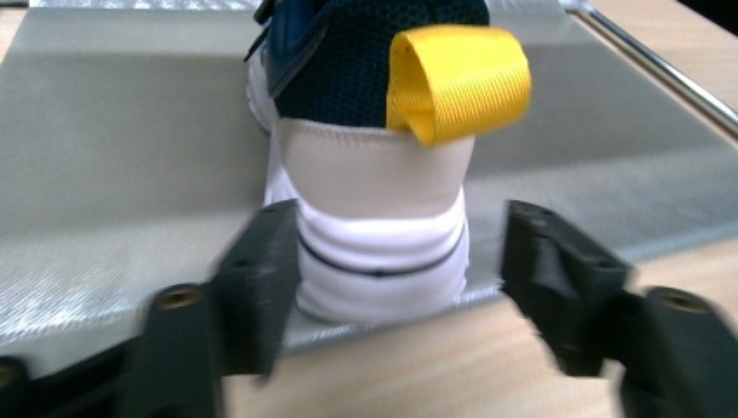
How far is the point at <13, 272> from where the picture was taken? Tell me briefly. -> Around 13 centimeters.
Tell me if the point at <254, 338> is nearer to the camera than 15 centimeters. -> Yes.
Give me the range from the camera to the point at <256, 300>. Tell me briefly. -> The point at <256, 300> sits about 7 centimeters away.
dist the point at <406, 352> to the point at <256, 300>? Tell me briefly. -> 9 centimeters
